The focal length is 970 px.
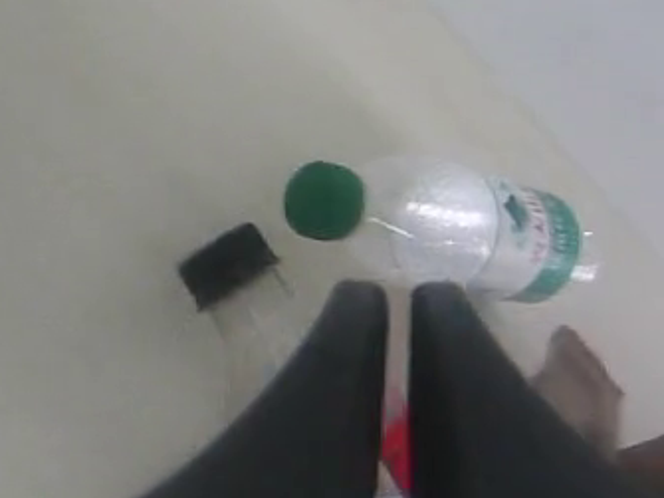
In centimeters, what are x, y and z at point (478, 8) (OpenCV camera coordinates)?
(9.0, -14.7, 58.4)

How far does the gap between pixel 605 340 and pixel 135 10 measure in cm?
33.3

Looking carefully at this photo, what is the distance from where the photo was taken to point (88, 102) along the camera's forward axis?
357 millimetres

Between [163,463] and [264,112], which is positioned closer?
[163,463]

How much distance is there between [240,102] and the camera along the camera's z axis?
16.60 inches

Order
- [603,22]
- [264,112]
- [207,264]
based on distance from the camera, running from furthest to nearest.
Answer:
1. [603,22]
2. [264,112]
3. [207,264]

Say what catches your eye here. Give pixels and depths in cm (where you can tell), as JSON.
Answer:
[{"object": "green-capped bottle", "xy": [468, 227], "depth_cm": 37.8}, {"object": "red-labelled bottle", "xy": [397, 459]}]

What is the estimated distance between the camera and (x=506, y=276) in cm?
40.3

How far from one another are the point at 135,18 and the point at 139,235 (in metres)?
0.103

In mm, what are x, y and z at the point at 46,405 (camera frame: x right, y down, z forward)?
(-80, 43, 293)

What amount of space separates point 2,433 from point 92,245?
7.1cm

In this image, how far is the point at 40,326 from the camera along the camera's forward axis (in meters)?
0.303

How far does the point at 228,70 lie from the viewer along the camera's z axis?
0.426 meters

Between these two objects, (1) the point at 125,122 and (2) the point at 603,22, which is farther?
(2) the point at 603,22

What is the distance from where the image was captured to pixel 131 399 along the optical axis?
315 mm

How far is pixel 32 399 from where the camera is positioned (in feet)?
0.954

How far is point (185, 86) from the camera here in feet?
1.313

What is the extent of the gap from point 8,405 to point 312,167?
12.2cm
